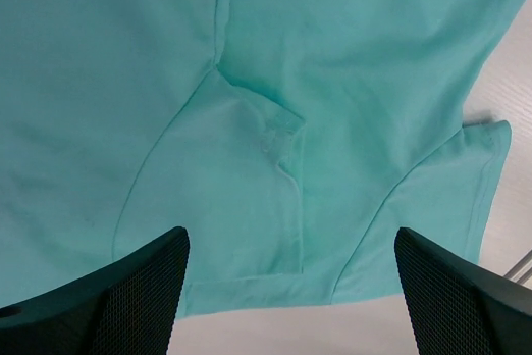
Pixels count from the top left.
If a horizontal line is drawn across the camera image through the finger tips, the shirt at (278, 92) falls above it.
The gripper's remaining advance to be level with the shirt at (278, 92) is 4 inches.
